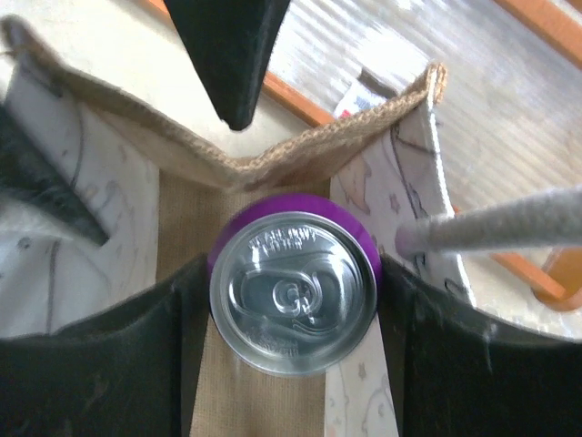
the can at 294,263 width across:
5.5 centimetres.
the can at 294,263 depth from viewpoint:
11.8 centimetres.
